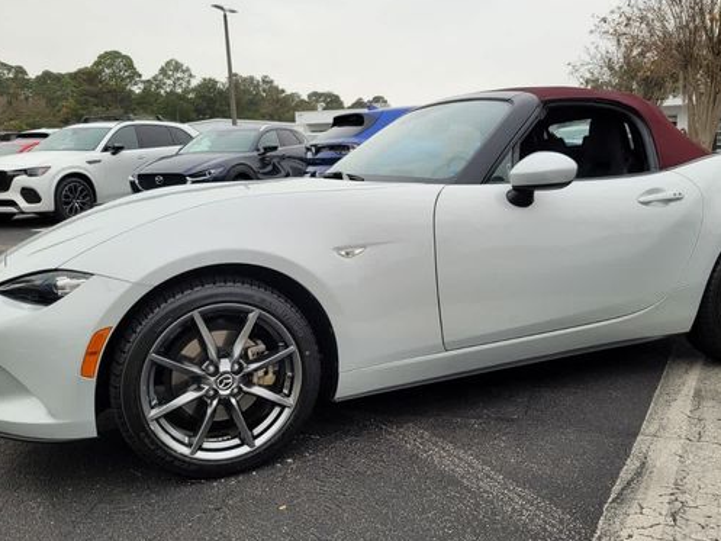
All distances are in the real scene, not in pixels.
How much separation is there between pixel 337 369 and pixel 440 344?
0.43 metres

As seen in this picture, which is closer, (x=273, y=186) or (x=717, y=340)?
(x=273, y=186)

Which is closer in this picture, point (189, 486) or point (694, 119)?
point (189, 486)

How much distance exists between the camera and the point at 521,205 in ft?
8.77

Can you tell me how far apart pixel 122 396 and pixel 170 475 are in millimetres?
398

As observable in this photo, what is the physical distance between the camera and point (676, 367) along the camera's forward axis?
3.38m

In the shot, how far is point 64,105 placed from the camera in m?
75.4

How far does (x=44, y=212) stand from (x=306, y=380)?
8.91 meters

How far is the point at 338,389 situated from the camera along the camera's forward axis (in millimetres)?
2513

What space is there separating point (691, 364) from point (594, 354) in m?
0.49

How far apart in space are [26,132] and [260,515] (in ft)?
45.7

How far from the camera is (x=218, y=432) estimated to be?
2.43 metres

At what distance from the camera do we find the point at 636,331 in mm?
3036

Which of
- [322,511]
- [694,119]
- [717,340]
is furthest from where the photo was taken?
[694,119]

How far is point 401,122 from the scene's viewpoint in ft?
11.6

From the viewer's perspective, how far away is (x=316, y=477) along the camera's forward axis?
7.78 feet

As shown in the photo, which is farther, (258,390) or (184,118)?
(184,118)

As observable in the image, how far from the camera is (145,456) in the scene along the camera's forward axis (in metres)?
2.29

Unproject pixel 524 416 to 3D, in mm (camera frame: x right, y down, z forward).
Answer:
(708, 632, 2805)

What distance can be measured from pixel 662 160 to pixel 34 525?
3027 mm

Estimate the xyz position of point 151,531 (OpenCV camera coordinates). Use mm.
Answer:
(-653, 818, 2088)

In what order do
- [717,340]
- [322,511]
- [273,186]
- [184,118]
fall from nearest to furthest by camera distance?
[322,511]
[273,186]
[717,340]
[184,118]

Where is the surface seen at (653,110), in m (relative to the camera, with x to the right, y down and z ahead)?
(1.50, -0.82, 3.29)
